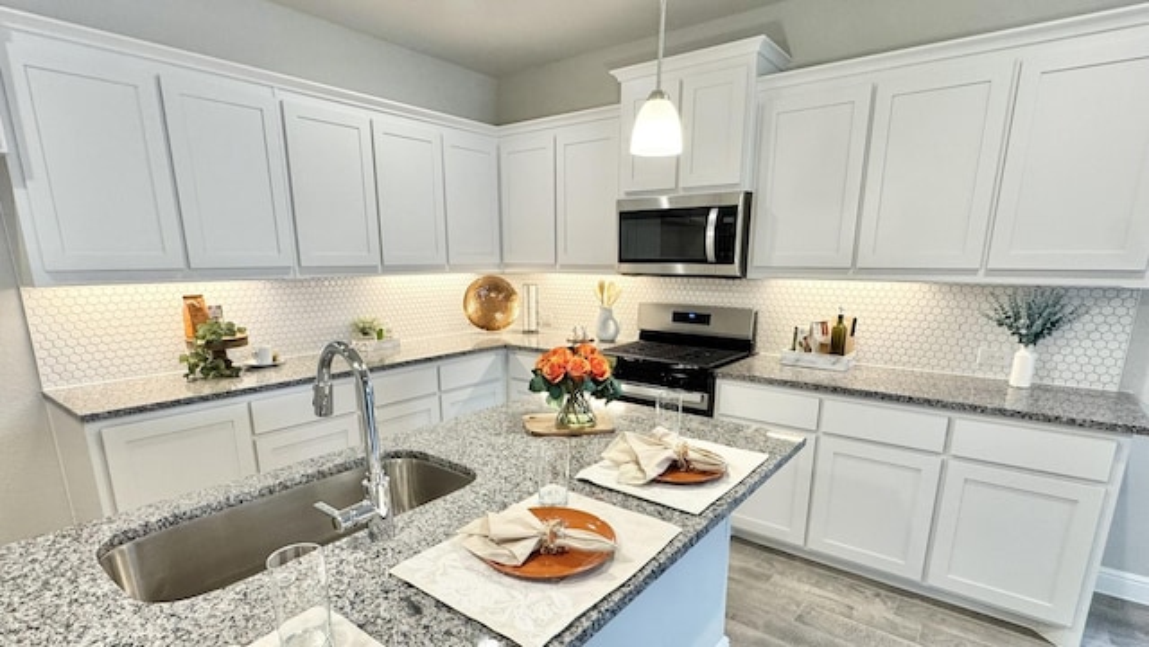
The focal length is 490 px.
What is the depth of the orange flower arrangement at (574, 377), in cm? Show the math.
Endpoints: (527, 387), (618, 383)
True size ≈ 27.3 cm
Size in pixels = sqrt((618 - 527)^2 + (387 - 383)^2) = 91 px
Distance = focal length * true size / size in pixels = 490 * 27.3 / 91 = 147.0 cm
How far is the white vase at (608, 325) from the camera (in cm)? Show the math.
Endpoints: (609, 307), (606, 343)
True size ≈ 24.4 cm
Size in pixels = sqrt((609 - 606)^2 + (343 - 307)^2) = 36 px
Distance = focal length * true size / size in pixels = 490 * 24.4 / 36 = 332.1 cm
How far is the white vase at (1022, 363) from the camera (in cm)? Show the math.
Endpoints: (1028, 345), (1019, 388)
True size ≈ 19.3 cm
Size in pixels = sqrt((1028 - 1019)^2 + (388 - 345)^2) = 44 px
Distance = focal length * true size / size in pixels = 490 * 19.3 / 44 = 214.9 cm
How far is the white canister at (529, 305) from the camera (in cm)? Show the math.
Endpoints: (530, 283), (531, 333)
True size ≈ 39.8 cm
Size in pixels = sqrt((531 - 530)^2 + (333 - 283)^2) = 50 px
Distance = focal length * true size / size in pixels = 490 * 39.8 / 50 = 390.0 cm
